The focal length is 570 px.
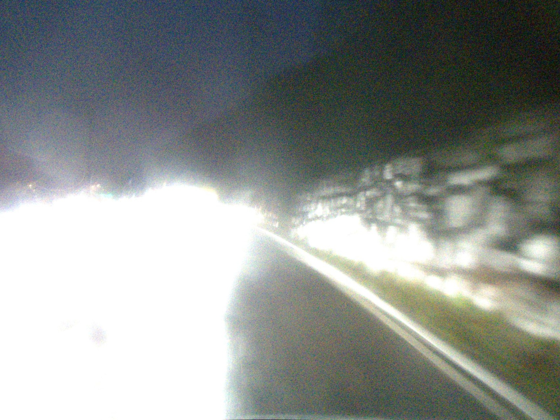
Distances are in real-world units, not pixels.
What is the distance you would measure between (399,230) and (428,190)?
1.91m

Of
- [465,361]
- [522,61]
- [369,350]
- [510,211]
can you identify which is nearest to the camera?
[465,361]

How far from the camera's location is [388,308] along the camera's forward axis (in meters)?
8.51

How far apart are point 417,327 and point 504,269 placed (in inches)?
51.6

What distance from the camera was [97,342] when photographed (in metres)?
6.38

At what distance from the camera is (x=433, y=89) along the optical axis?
19.3 m

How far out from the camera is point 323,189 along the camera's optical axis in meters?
23.4

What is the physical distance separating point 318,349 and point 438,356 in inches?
50.0

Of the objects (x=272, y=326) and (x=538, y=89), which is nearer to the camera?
(x=272, y=326)

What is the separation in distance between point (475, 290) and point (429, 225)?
2.39 metres

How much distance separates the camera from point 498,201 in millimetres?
7665

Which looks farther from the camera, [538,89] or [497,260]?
[538,89]

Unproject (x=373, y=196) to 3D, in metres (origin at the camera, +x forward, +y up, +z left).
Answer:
(15.21, 0.35, -2.52)

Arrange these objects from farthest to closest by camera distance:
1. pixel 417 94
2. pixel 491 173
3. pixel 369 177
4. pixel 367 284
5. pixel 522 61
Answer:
pixel 417 94 > pixel 369 177 > pixel 522 61 > pixel 367 284 > pixel 491 173

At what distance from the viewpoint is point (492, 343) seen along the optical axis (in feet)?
19.3

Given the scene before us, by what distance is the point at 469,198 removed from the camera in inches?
338

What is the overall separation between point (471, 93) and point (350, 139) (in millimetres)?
18443

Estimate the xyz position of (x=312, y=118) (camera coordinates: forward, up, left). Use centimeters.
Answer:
(4460, 686, -253)

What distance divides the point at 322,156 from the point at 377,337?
36.6 m

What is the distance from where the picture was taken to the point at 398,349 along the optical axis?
6.27 m

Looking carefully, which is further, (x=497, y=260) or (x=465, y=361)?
(x=497, y=260)

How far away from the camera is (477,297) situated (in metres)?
7.76

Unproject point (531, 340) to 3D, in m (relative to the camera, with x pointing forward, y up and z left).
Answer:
(5.88, -1.27, -2.58)
